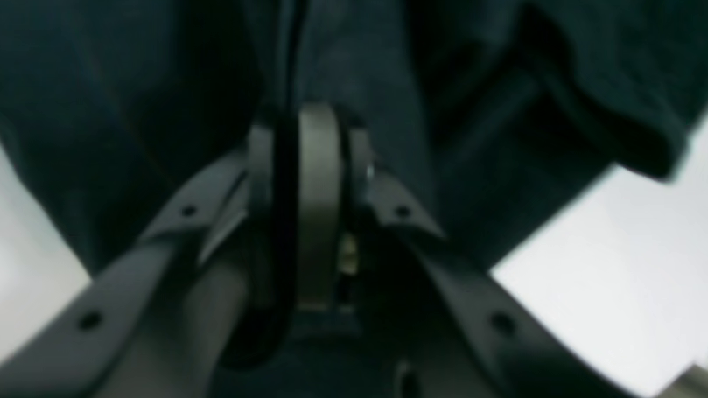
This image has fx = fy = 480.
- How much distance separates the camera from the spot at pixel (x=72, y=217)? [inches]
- 5.0 inches
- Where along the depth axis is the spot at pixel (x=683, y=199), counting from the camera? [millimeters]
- 227 millimeters
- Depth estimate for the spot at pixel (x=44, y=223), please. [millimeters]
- 147 millimeters
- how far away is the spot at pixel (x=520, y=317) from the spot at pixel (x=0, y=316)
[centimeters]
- 16.4 centimeters
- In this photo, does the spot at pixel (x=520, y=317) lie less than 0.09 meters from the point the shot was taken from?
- Yep
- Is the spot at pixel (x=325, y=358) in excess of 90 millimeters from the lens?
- Yep
